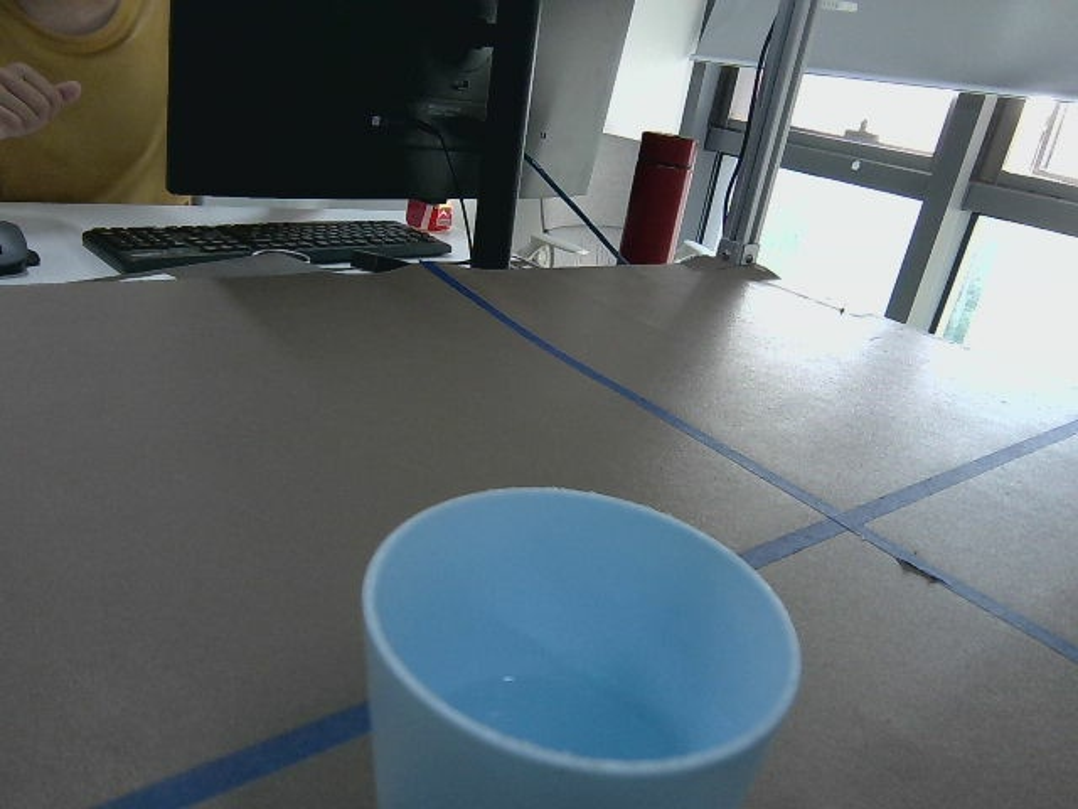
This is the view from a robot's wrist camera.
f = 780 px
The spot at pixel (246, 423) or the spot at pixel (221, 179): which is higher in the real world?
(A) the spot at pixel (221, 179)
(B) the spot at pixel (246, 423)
(A)
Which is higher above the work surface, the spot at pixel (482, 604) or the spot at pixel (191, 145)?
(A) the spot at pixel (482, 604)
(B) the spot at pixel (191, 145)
(B)
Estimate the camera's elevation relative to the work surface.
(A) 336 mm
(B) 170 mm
(B)
